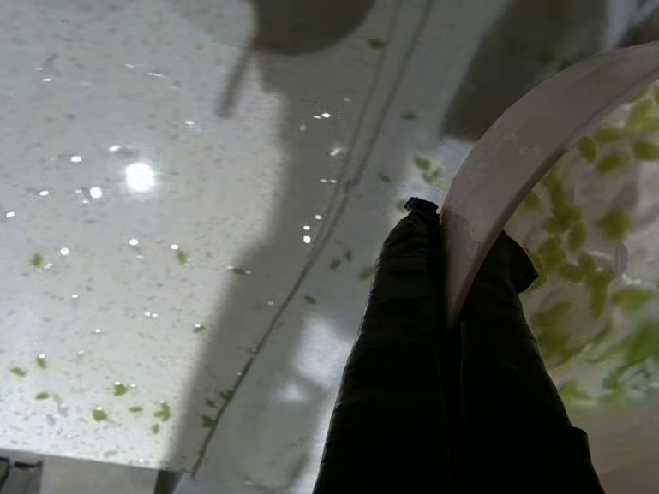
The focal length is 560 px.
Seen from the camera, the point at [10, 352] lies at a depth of 14 inches.
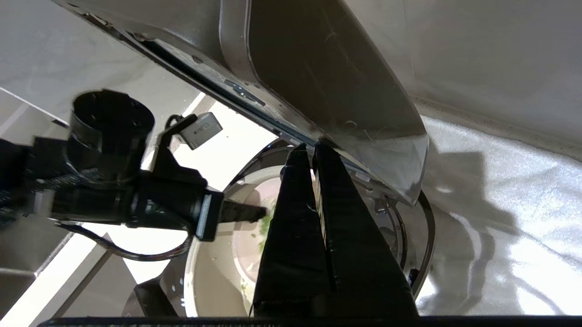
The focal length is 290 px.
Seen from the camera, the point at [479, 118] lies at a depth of 17 inches.
